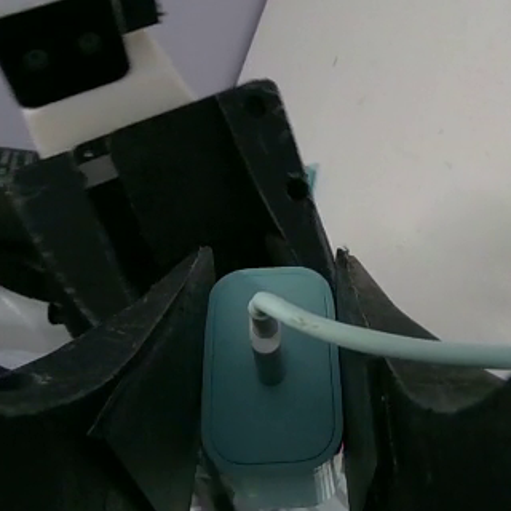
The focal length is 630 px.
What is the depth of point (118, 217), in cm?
21.0
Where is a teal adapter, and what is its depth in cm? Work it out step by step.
Pixel: (272, 435)
Edge pixels: (203, 391), (338, 385)
Size in pixels = sqrt((338 - 203)^2 + (391 - 385)^2) = 135 px
Actual size: about 2.7 cm
Distance = focal length * actual size / size in pixels = 630 * 2.7 / 135 = 12.6 cm
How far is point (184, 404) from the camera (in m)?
0.11
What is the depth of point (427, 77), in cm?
53.4
